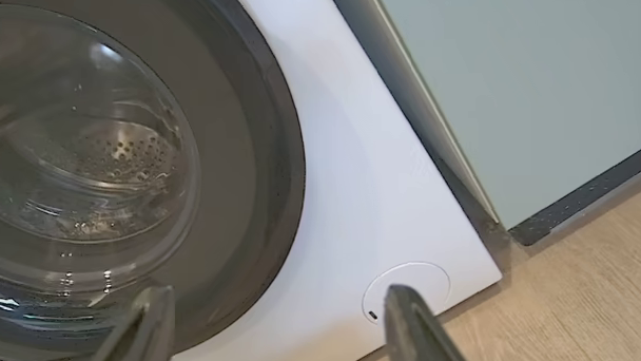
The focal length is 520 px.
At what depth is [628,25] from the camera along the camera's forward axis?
1.850ft

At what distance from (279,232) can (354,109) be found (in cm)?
14.5

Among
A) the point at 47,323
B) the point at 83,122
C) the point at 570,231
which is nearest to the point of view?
the point at 83,122

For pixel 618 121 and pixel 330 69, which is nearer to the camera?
pixel 330 69

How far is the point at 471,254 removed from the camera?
0.654 m

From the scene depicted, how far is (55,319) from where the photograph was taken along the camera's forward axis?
0.567 m

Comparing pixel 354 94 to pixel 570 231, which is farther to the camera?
pixel 570 231

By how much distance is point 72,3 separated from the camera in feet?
1.397

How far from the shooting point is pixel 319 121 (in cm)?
52.4

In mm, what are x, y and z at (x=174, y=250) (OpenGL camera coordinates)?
(-161, -77, -558)

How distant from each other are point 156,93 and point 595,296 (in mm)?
545

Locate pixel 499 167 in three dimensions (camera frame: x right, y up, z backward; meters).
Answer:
(0.201, 0.014, -0.614)

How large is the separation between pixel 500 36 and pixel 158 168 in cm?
36.7

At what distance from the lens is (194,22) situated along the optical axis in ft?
1.410

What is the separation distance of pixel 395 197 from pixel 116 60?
1.055ft

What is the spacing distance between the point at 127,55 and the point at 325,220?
26.6 cm

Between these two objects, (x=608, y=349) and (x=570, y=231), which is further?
(x=570, y=231)

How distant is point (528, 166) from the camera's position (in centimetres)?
62.1

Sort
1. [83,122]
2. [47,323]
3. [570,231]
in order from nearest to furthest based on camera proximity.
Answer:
[83,122]
[47,323]
[570,231]

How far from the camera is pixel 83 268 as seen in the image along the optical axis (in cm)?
57.1

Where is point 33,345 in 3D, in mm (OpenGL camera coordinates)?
(-332, -190, -563)

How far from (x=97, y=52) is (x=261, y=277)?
0.277 meters

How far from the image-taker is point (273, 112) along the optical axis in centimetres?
46.9
